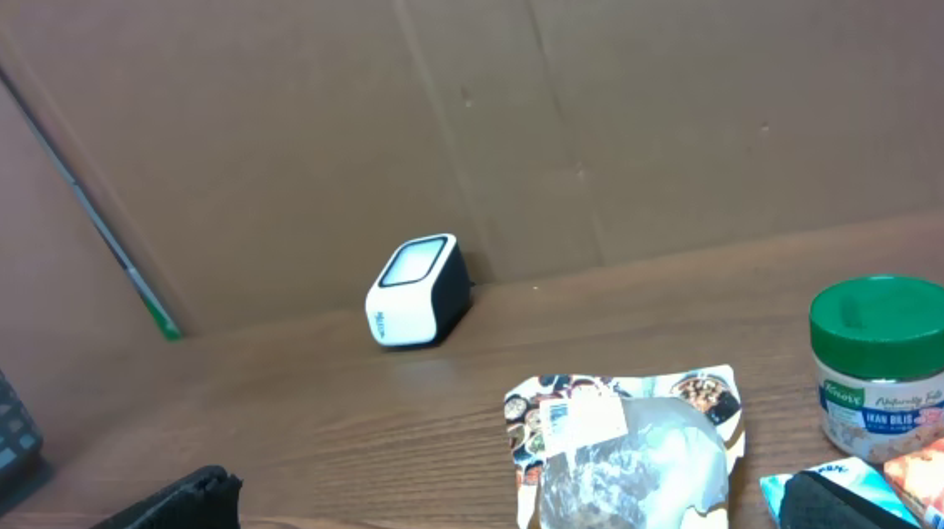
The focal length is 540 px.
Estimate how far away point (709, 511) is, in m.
0.252
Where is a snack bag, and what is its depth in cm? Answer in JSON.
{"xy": [622, 458], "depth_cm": 29.0}
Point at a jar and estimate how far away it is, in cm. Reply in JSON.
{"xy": [886, 332], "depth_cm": 25.9}
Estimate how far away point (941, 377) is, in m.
0.257
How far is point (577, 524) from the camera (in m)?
0.282
